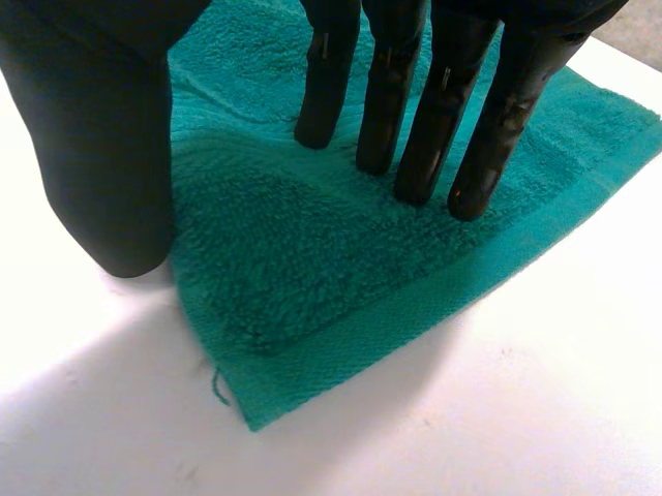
What distance separates the point at 627,35 from the camera in inches?

21.6

